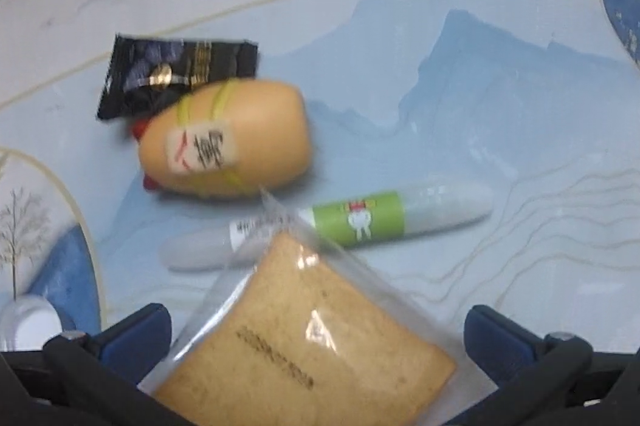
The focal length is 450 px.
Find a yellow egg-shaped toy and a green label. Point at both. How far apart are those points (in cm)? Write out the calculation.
Yellow egg-shaped toy: at (233, 138), depth ≈ 16.3 cm
Green label: at (352, 223), depth ≈ 17.6 cm
Difference across the image ≈ 5.4 cm
Depth difference = 17.6 - 16.3 = 1.3 cm
Total distance = √(difference across the image² + depth difference²) = √(5.4² + 1.3²) = 5.6 cm
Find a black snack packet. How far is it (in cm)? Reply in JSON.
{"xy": [149, 72], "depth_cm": 19.8}
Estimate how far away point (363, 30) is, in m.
0.249
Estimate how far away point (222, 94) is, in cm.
16.9
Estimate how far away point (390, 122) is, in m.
0.219
